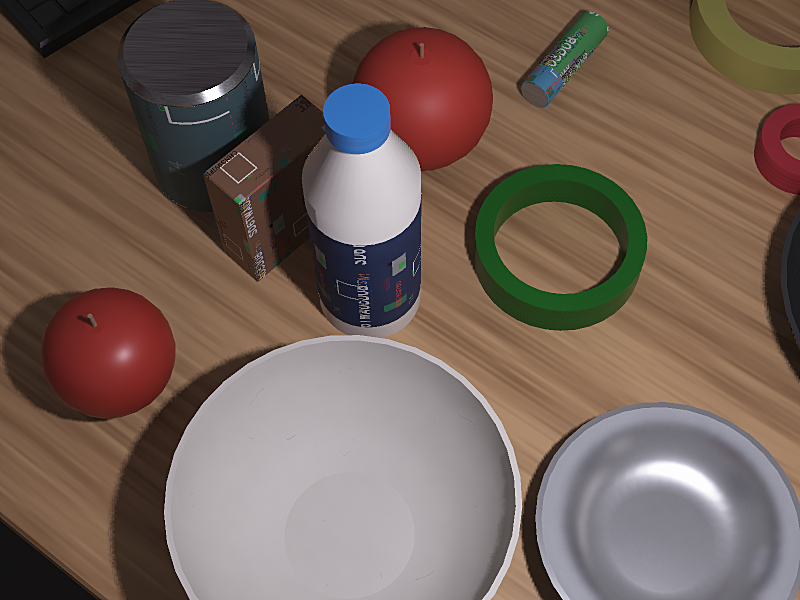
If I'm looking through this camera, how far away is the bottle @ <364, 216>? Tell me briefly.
About 22.4in from the camera.
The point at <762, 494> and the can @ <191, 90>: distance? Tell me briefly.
Just about 14.2in.
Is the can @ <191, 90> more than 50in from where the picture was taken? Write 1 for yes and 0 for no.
0
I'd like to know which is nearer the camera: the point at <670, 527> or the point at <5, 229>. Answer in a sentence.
That would be the point at <670, 527>.
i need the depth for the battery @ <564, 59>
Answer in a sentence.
The camera is 29.4in from the battery @ <564, 59>.
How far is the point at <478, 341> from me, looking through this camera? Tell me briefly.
Somewhere near 26.6in.
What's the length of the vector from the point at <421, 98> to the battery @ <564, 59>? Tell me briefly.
Around 4.9in.
